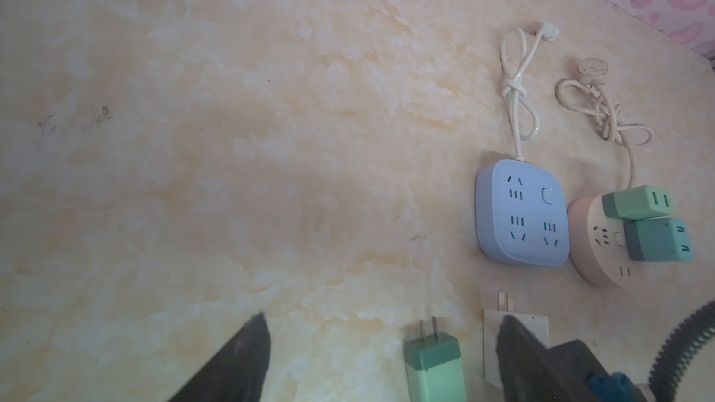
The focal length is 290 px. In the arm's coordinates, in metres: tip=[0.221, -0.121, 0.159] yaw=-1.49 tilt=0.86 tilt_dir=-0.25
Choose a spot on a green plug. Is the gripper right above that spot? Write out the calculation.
Green plug: at (430, 353)
Spot straight below the gripper: (307, 299)
Offset right in the image: about 0.093 m
Offset up in the image: about -0.038 m
Image right, in the arm's axes = (cos(yaw), sin(yaw)) = (cos(-1.49), sin(-1.49)) = (0.081, -0.997)
Image up, in the arm's axes = (-sin(yaw), cos(yaw)) = (0.997, 0.081)
Move = offset right * image right + offset up * image up = 0.093 * (0.081, -0.997) + (-0.038) * (0.997, 0.081) = (-0.030, -0.096) m
New position = tip + move = (0.221, -0.121) + (-0.030, -0.096) = (0.191, -0.217) m
Distance to move = sqrt((-0.030)^2 + (-0.096)^2) = 0.101 m
Lined up (within 0.02 m)? 0.101 >= 0.02, so no
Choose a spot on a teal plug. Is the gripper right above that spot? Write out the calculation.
Teal plug: at (657, 238)
Spot straight below the gripper: (307, 299)
Offset right in the image: about 0.352 m
Offset up in the image: about 0.050 m
Image right, in the arm's axes = (cos(yaw), sin(yaw)) = (cos(-1.49), sin(-1.49)) = (0.081, -0.997)
Image up, in the arm's axes = (-sin(yaw), cos(yaw)) = (0.997, 0.081)
Move = offset right * image right + offset up * image up = 0.352 * (0.081, -0.997) + 0.050 * (0.997, 0.081) = (0.078, -0.347) m
New position = tip + move = (0.221, -0.121) + (0.078, -0.347) = (0.299, -0.468) m
Distance to move = sqrt(0.078^2 + (-0.347)^2) = 0.356 m
Lined up (within 0.02 m)? 0.356 >= 0.02, so no
